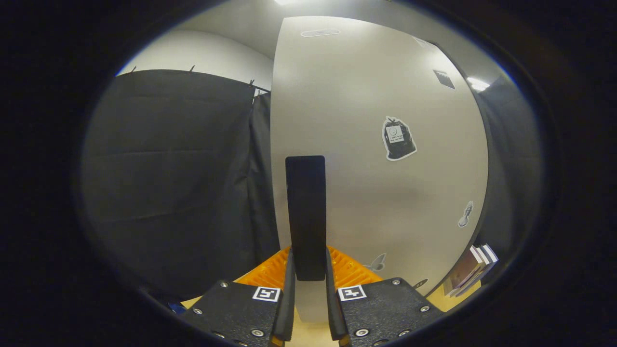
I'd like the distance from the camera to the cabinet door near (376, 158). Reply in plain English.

In this image, the depth of the cabinet door near (376, 158) is roughly 15.4 cm.

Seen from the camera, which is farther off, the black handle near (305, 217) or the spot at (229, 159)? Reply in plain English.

For the black handle near (305, 217) versus the spot at (229, 159), the deeper object is the spot at (229, 159).

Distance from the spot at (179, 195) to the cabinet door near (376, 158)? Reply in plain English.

The real-world distance between the cabinet door near (376, 158) and the spot at (179, 195) is approximately 110.7 cm.

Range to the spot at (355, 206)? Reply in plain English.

The z-distance from the camera to the spot at (355, 206) is 16.1 cm.

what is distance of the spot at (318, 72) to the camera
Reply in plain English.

The depth of the spot at (318, 72) is 15.1 cm.

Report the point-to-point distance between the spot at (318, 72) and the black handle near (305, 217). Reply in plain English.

Going straight from the spot at (318, 72) to the black handle near (305, 217) covers 18.9 cm.

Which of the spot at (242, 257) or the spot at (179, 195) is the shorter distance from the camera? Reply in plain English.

Comparing how far the spot at (242, 257) and the spot at (179, 195) are from the camera, the nearer is the spot at (179, 195).

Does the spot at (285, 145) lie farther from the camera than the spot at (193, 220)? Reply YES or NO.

NO.

